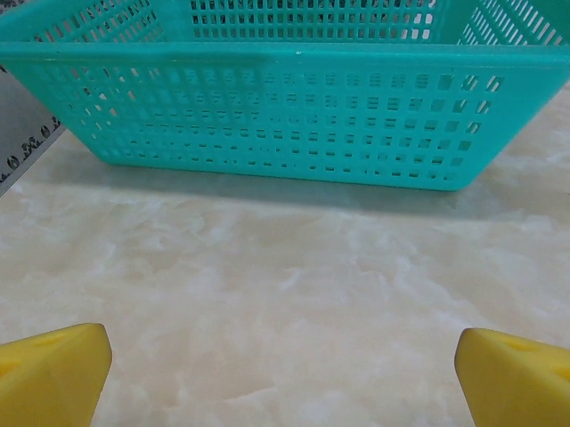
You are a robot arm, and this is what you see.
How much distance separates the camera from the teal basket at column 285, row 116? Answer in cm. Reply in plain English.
The teal basket at column 285, row 116 lies at roughly 19.7 cm from the camera.
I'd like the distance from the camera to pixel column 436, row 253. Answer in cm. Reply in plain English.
Seen from the camera, pixel column 436, row 253 lies at a depth of 20.1 cm.
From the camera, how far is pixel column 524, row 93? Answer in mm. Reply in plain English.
The camera is separated from pixel column 524, row 93 by 158 mm.
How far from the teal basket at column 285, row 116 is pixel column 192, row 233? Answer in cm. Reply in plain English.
distance from pixel column 192, row 233 to the teal basket at column 285, row 116 is roughly 9.4 cm
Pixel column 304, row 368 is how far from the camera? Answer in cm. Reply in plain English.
The camera is separated from pixel column 304, row 368 by 16.1 cm.
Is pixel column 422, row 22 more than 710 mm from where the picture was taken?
No
